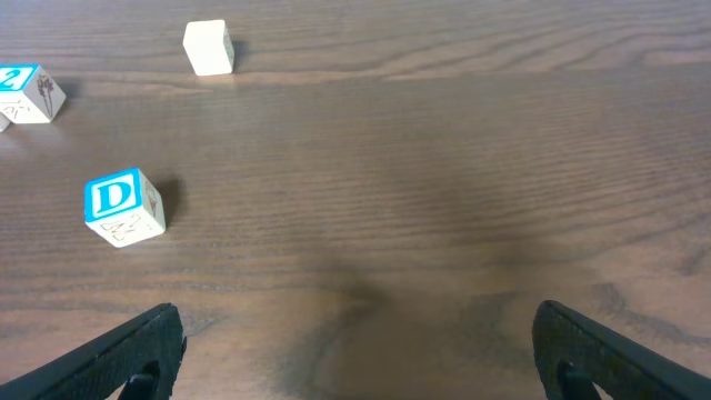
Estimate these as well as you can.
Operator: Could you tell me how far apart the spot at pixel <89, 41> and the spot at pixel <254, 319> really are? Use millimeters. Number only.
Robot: 308
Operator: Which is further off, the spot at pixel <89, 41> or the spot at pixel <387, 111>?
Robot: spot at pixel <89, 41>
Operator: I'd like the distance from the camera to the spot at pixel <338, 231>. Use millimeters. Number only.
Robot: 217
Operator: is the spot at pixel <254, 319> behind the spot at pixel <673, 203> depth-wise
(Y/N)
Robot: N
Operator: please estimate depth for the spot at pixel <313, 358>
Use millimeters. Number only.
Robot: 179
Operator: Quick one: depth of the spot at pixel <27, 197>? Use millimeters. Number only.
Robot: 232
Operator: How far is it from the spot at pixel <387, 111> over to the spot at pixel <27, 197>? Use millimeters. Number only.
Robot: 250
